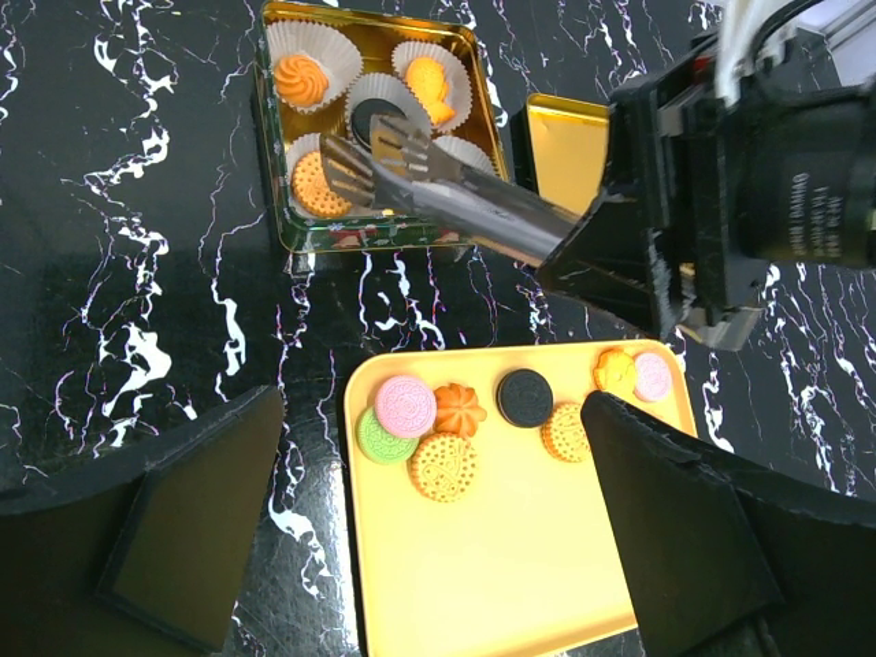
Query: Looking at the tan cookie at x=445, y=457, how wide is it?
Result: about 4.6 cm
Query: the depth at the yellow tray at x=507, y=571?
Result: about 38.3 cm
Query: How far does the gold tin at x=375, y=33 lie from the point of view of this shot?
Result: about 41.5 cm
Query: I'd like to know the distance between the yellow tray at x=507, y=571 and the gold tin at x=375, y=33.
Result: about 42.0 cm
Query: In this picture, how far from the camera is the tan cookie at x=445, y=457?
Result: about 37.3 cm
